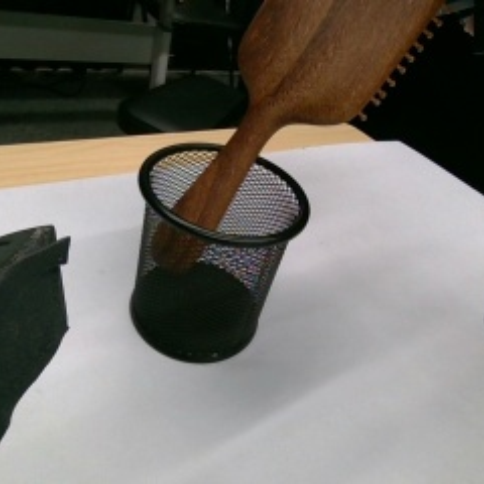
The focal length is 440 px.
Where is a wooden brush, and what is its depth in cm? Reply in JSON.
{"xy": [323, 47], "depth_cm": 22.1}
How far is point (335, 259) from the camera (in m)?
0.370
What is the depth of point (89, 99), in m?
1.914
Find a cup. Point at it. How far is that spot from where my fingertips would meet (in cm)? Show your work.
Where the fingertips would meet: pixel (286, 250), depth ≈ 11.2 cm
Cup: pixel (196, 307), depth ≈ 23.3 cm
Forward = object depth - fingertip depth = 23.3 - 11.2 = 12.1 cm
Right of the fingertips ≈ -3.7 cm
Down from the fingertips ≈ 3.3 cm
Distance = √(forward² + right² + down²) = √(12.1² + (-3.7)² + 3.3²) = 13.1 cm
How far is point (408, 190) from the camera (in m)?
0.505
